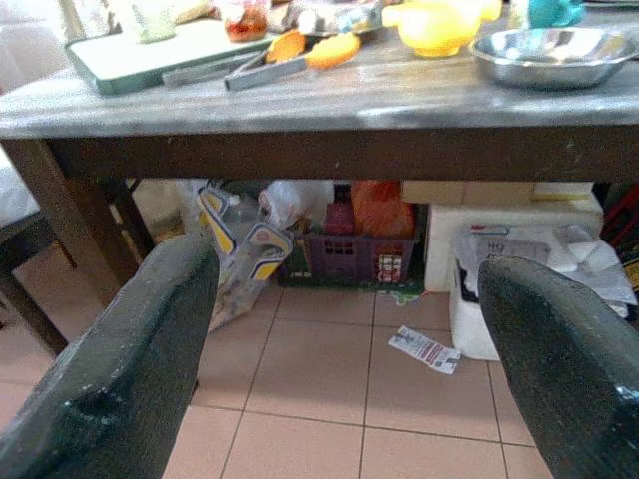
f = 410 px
### Say which is nearer to the lens: the surface at x=431, y=364 or the surface at x=163, y=73.
Looks like the surface at x=163, y=73.

### Say which is nearer to the lens: the surface at x=572, y=98 or the surface at x=265, y=38.
Looks like the surface at x=572, y=98.

### How far is the surface at x=364, y=29 from me, looking through this camera in cm? Roughly is fine.
59 cm.

### Say the depth of the surface at x=304, y=39. Measure in cm. Roughly is fine.
Its depth is about 59 cm.

### Distance from camera to the surface at x=123, y=98: does it exceed 20 cm? (yes/no)
Yes.

### How much is the distance from the surface at x=123, y=98 to the surface at x=431, y=364 in cm? Roughly is fine.
About 85 cm.

